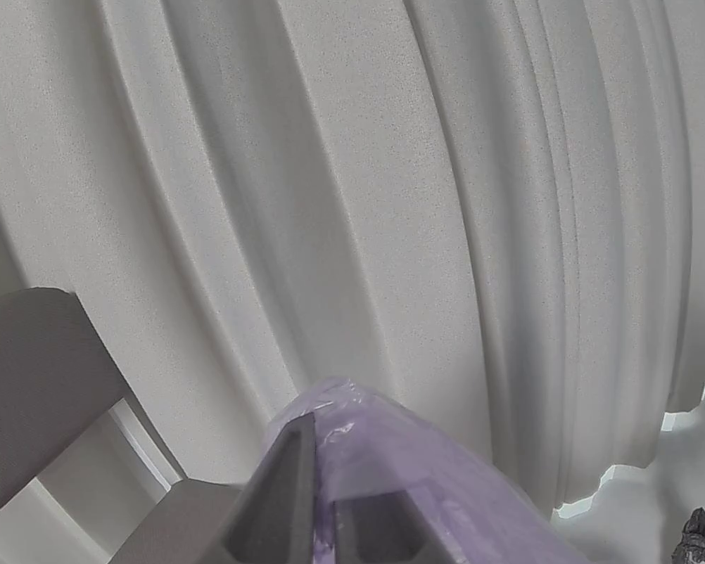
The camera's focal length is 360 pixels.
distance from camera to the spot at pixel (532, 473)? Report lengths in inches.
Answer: The z-distance from the camera to the spot at pixel (532, 473) is 25.1 in.
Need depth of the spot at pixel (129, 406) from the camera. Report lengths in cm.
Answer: From the viewpoint of this photo, the spot at pixel (129, 406) is 48.7 cm away.
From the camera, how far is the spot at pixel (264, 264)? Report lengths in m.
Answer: In this image, the depth of the spot at pixel (264, 264) is roughly 0.359 m.
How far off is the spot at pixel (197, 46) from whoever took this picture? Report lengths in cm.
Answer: The estimated depth of the spot at pixel (197, 46) from the camera is 27.8 cm.
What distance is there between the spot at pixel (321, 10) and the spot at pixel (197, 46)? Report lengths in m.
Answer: As the crow flies, the spot at pixel (321, 10) to the spot at pixel (197, 46) is 0.150 m.
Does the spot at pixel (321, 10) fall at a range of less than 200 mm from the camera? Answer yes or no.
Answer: no
